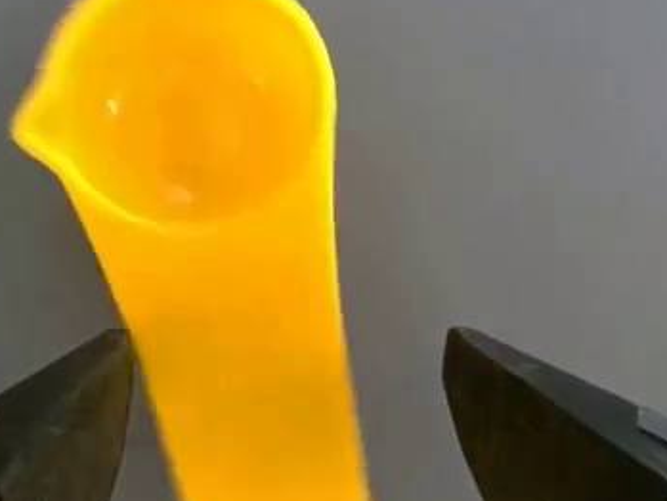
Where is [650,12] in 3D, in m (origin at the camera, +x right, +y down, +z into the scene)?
(0.073, -0.056, 0.158)

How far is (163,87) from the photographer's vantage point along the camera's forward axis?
0.104m

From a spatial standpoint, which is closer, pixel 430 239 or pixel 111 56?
pixel 111 56

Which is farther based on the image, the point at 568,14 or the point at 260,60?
the point at 568,14

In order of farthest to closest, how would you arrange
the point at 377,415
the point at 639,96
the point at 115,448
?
the point at 639,96, the point at 377,415, the point at 115,448

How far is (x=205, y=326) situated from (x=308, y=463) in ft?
0.096

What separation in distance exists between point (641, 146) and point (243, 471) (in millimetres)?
112

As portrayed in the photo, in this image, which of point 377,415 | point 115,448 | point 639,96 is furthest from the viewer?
point 639,96

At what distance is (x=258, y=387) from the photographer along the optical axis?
0.333ft

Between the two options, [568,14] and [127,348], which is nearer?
[127,348]

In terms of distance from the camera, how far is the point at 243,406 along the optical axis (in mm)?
101

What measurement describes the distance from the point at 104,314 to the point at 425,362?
6.6 cm

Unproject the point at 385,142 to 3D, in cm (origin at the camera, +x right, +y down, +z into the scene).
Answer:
(1.1, -2.4, 14.1)

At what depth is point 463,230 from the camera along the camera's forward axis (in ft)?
0.457

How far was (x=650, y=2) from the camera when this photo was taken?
159 millimetres

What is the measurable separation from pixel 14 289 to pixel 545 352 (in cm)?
11.0

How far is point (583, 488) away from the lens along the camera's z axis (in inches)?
3.04

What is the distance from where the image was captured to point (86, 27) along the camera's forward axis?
0.314 feet

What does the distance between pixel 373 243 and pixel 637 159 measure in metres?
0.063

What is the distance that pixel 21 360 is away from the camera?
119 millimetres

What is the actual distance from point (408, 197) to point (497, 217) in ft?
0.065

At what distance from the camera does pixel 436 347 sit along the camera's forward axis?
132 millimetres

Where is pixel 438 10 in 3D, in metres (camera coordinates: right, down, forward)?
(0.024, -0.056, 0.151)
